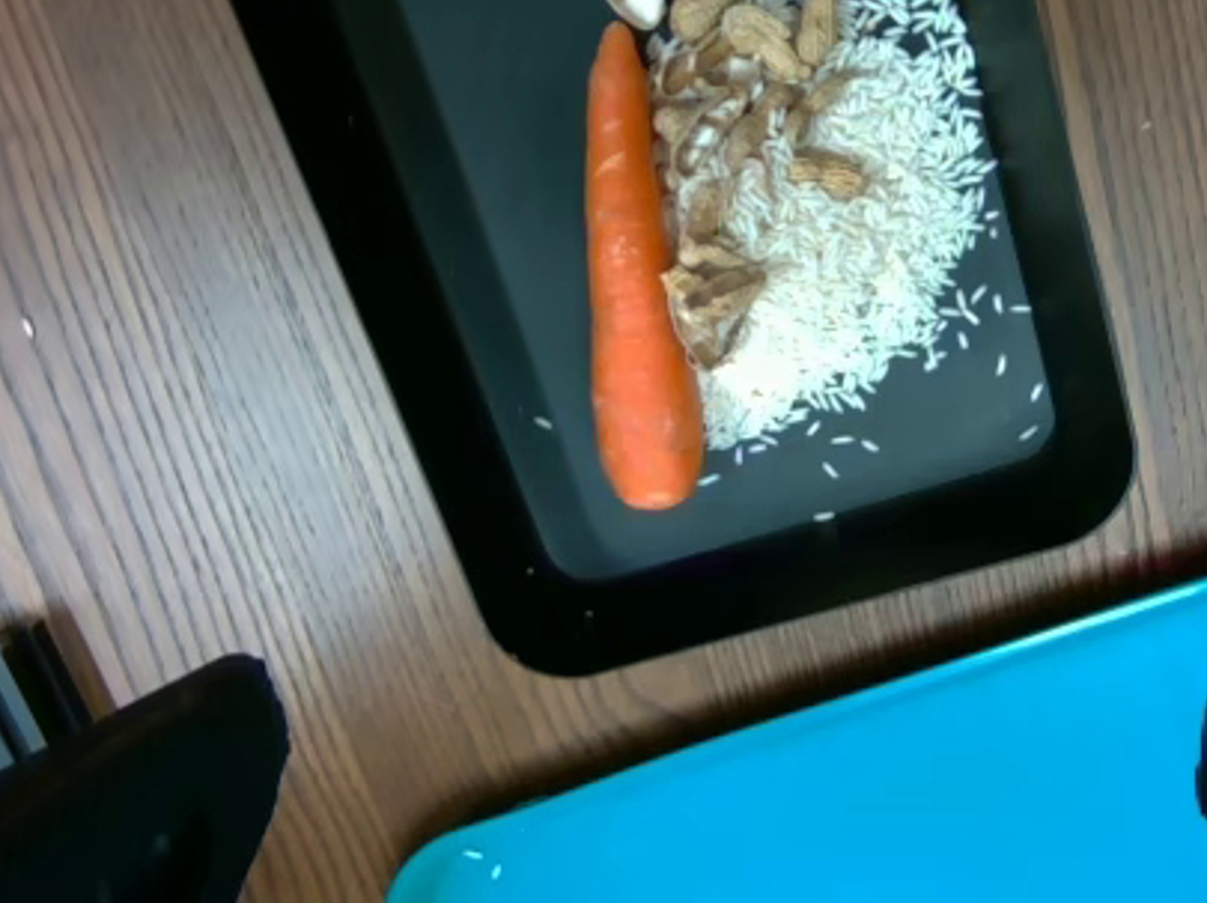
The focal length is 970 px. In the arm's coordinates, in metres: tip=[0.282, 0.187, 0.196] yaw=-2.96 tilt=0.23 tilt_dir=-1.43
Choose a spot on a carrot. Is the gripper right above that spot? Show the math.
Carrot: pixel (645, 394)
Spot straight below the gripper: (738, 347)
Error right in the picture ~ -0.026 m
Error up in the picture ~ -0.013 m
Picture right, in the arm's axes = (cos(yaw), sin(yaw)) = (cos(-2.96), sin(-2.96)) = (-0.984, -0.181)
Picture up, in the arm's axes = (-sin(yaw), cos(yaw)) = (0.181, -0.984)
Move = error right * picture right + error up * picture up = -0.026 * (-0.984, -0.181) + (-0.013) * (0.181, -0.984) = (0.023, 0.017) m
New position = tip + move = (0.282, 0.187) + (0.023, 0.017) = (0.305, 0.204) m
Distance to move = sqrt(0.023**2 + 0.017**2) = 0.029 m
Lined up (within 0.02 m)? 0.029 >= 0.02, so no
